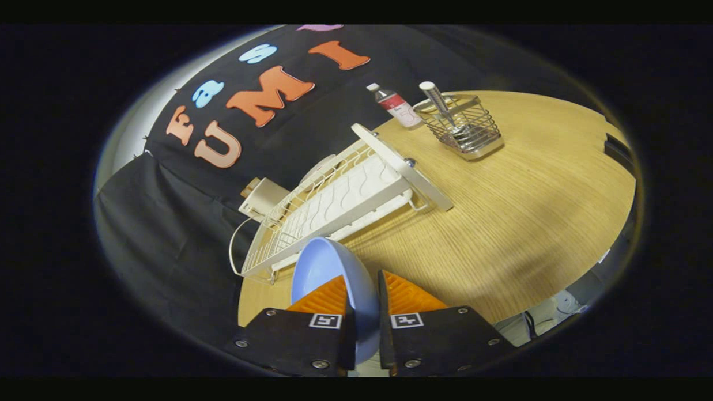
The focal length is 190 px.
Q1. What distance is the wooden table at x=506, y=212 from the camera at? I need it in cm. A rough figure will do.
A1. Roughly 16cm.

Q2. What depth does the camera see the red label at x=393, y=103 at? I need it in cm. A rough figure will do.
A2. Roughly 41cm.

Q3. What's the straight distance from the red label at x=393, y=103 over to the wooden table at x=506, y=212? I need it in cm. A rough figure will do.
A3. Roughly 39cm.

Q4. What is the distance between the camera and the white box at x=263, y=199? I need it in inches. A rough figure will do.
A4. Roughly 25in.

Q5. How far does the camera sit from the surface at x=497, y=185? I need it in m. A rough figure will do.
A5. Roughly 0.19m.

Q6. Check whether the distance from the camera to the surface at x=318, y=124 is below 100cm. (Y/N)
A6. Y.

